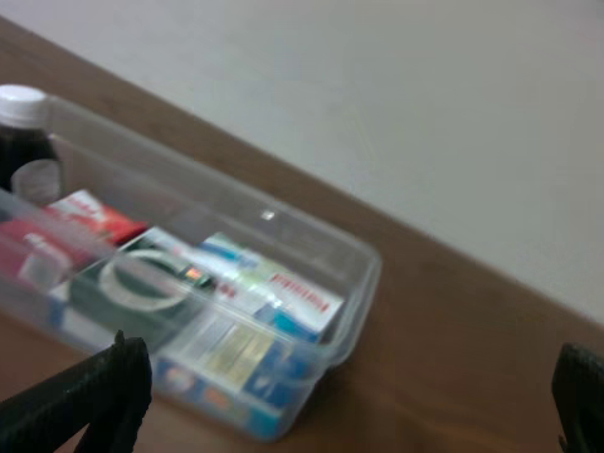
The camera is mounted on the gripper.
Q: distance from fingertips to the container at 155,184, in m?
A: Something like 0.314 metres.
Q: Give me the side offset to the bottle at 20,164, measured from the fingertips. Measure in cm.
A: That's 24.5 centimetres to the left.
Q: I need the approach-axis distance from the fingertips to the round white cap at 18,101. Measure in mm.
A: That'd be 218 millimetres.
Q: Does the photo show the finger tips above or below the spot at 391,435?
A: In the photo, the finger tips are above the spot at 391,435.
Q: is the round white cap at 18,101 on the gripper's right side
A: no
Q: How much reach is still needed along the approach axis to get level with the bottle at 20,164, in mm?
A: Around 215 millimetres to go.
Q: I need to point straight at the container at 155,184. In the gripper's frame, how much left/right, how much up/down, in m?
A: To center the container at 155,184 on the tool axis, the gripper moves 0.170 metres to the left and 0.043 metres down.
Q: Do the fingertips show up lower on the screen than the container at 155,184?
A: Yes.
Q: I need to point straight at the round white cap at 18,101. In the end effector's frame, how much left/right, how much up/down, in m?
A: You'd move 0.234 metres to the left and 0.032 metres up.
